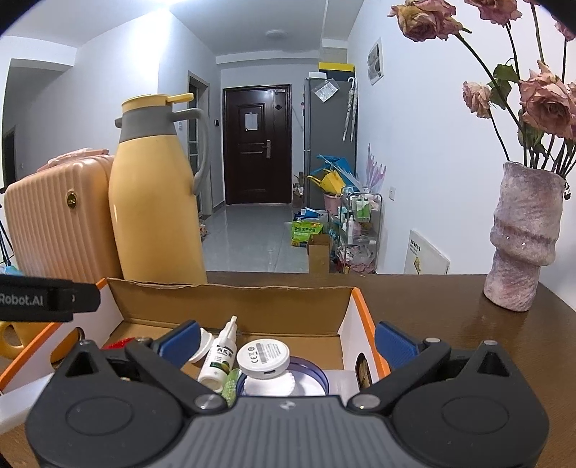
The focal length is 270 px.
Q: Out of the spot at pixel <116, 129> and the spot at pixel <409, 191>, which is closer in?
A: the spot at pixel <409, 191>
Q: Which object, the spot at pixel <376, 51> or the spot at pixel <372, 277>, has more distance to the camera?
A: the spot at pixel <376, 51>
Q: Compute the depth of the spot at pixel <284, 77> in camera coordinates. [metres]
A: approx. 3.75 metres
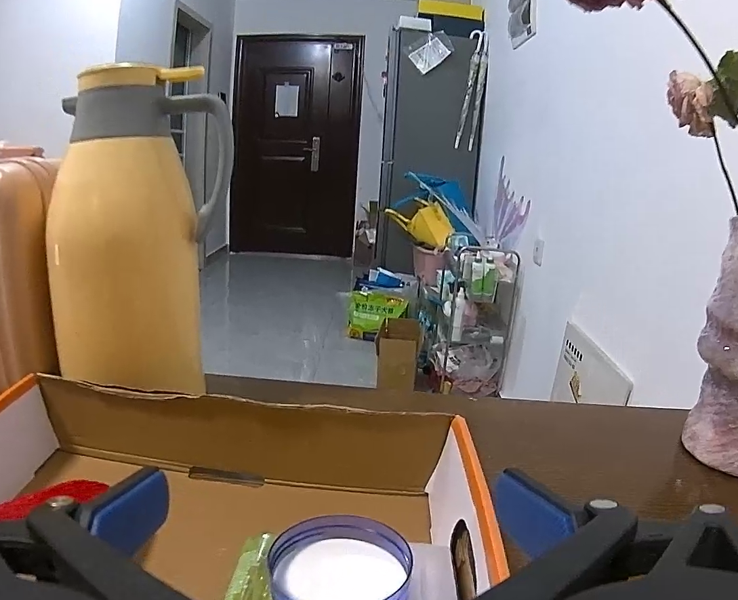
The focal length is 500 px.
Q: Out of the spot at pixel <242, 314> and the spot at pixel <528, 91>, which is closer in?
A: the spot at pixel <528, 91>
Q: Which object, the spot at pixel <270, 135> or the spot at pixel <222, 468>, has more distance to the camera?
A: the spot at pixel <270, 135>
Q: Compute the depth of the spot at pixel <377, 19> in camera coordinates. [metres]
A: approx. 4.14 metres
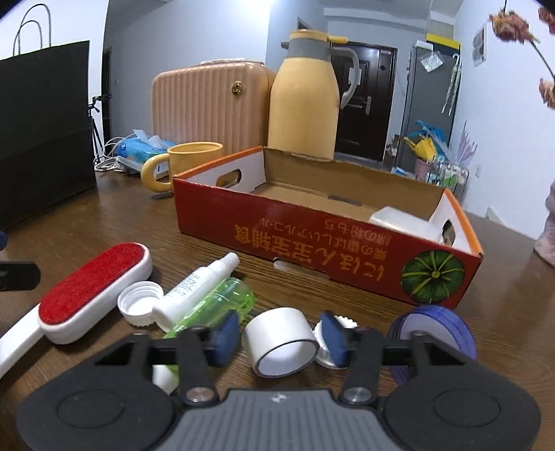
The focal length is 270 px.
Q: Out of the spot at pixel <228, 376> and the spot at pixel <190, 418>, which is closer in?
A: the spot at pixel <190, 418>
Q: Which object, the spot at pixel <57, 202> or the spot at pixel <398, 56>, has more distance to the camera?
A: the spot at pixel <398, 56>
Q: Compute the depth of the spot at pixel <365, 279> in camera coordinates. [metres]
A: approx. 0.24 metres
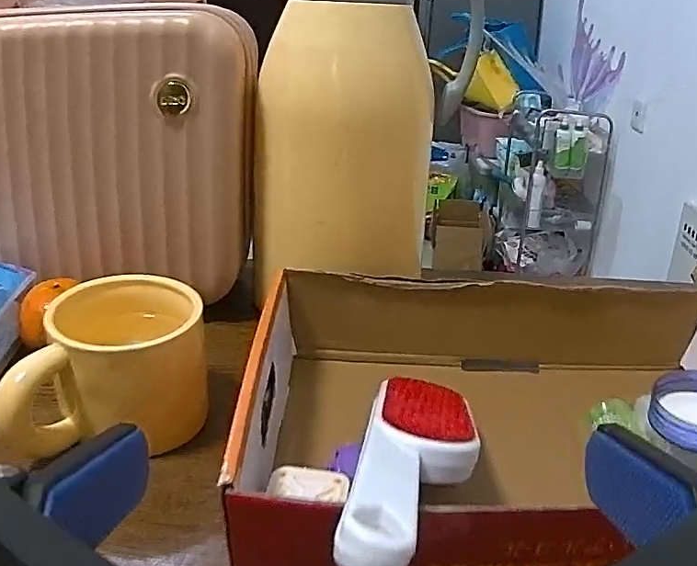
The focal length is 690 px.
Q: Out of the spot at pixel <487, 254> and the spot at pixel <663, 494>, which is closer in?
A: the spot at pixel <663, 494>
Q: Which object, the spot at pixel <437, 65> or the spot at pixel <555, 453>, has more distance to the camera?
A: the spot at pixel <437, 65>
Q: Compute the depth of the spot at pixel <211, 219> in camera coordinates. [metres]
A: approx. 0.50 metres
